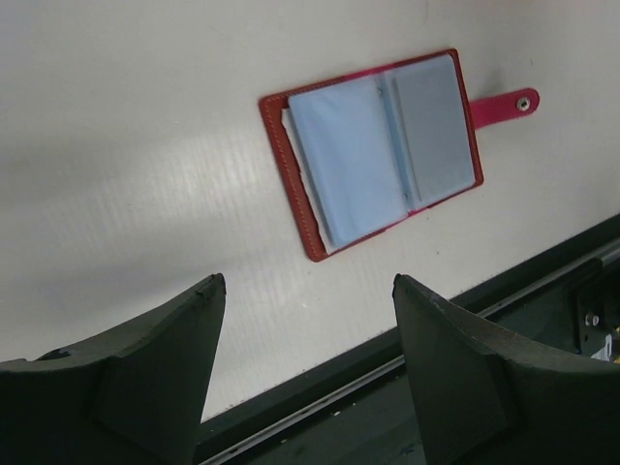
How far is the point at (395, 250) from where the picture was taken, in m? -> Around 0.273 metres.
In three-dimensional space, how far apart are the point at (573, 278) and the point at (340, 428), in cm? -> Around 28.0 centimetres.
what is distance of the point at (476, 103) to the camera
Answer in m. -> Around 0.289 metres.
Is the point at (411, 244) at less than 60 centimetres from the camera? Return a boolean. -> True
